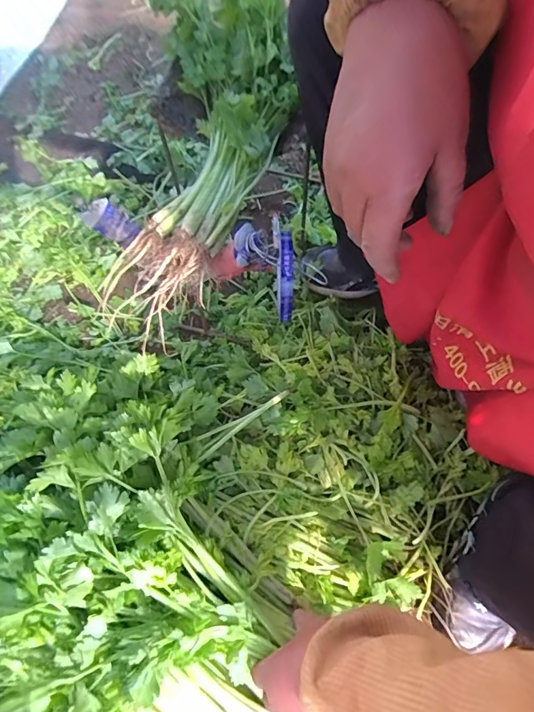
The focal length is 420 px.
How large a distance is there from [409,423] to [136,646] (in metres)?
0.408

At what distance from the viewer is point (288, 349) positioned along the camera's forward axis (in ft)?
2.098

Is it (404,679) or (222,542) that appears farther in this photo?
(222,542)

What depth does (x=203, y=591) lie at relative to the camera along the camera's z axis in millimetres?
445

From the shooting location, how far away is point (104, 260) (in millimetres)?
744

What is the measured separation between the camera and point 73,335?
68.4 cm

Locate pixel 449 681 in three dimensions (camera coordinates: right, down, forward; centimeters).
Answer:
(11.2, 19.9, 25.7)

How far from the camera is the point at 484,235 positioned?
0.393m

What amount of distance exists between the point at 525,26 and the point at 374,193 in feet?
0.348

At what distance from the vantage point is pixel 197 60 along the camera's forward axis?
537 mm

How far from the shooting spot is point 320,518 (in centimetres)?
55.4

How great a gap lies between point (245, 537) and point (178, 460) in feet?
0.429

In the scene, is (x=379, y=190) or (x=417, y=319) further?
(x=417, y=319)

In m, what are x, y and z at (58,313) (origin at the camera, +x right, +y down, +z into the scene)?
(-0.353, -0.072, 0.709)

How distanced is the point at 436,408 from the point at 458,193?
0.403m

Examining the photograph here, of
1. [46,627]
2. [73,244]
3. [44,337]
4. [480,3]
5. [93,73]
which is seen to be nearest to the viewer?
[480,3]

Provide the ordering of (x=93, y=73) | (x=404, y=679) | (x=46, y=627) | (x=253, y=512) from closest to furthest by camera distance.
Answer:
(x=404, y=679) → (x=46, y=627) → (x=253, y=512) → (x=93, y=73)

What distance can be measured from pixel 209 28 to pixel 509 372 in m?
0.564

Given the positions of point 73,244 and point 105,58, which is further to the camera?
point 105,58

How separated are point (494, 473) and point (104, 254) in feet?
2.345

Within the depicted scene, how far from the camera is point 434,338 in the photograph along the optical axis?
54.2cm

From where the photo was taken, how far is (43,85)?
3.203 ft

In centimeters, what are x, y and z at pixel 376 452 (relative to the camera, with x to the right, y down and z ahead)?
(14.5, 12.7, 55.3)
